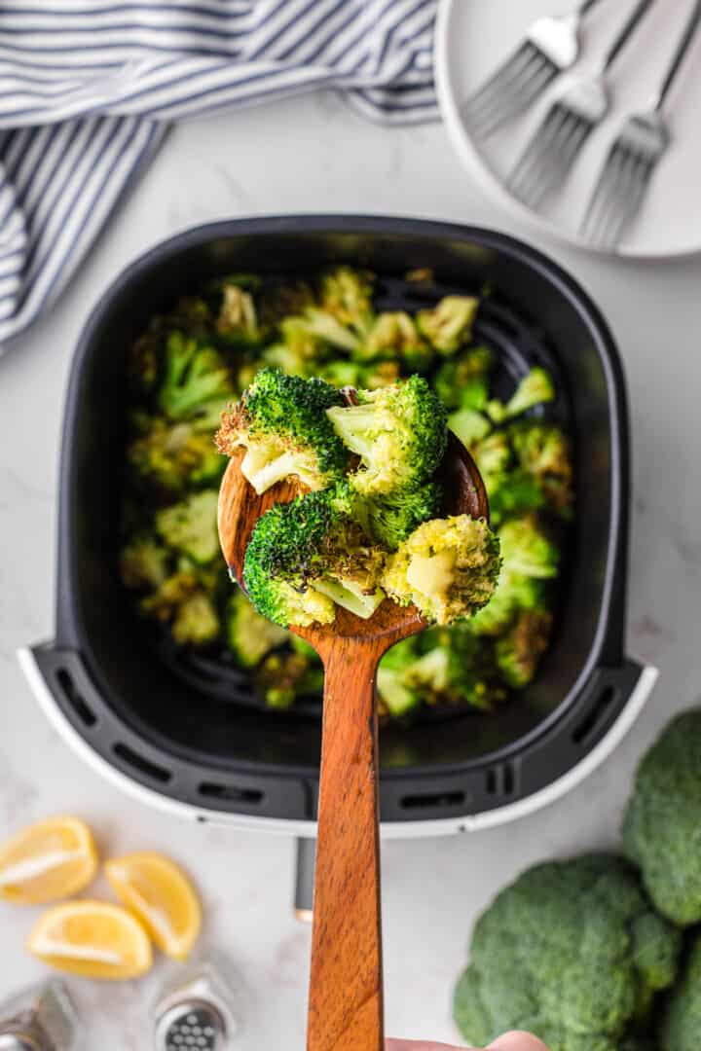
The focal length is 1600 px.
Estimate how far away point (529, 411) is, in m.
0.744
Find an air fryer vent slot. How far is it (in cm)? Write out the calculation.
Location: (432, 800)
Edge pixels: (399, 803), (464, 797)
Apparent size = √((464 - 399)² + (803 - 797)²) = 65 px
Actual size ≈ 2.8 cm
Depth = focal length · actual size / apparent size = 1600 · 2.8 / 65 = 68.9 cm
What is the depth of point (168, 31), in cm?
73.6
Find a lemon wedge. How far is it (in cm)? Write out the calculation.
Location: (92, 941)
Edge pixels: (33, 930), (151, 951)
Apparent size = √((151 - 33)² + (951 - 930)²) = 120 px
Actual size ≈ 5.6 cm
Depth = focal length · actual size / apparent size = 1600 · 5.6 / 120 = 74.7 cm
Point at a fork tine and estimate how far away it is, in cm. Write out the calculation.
Location: (536, 155)
Edge pixels: (516, 196), (560, 106)
Apparent size = √((560 - 516)² + (196 - 106)²) = 100 px
Actual size ≈ 4.5 cm
Depth = focal length · actual size / apparent size = 1600 · 4.5 / 100 = 72.0 cm
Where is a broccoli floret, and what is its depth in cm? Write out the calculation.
Location: (312, 561)
Edge pixels: (246, 550), (381, 574)
Apparent size = √((381 - 246)² + (574 - 550)²) = 137 px
Actual size ≈ 4.5 cm
Depth = focal length · actual size / apparent size = 1600 · 4.5 / 137 = 52.6 cm
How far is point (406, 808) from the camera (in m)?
0.677
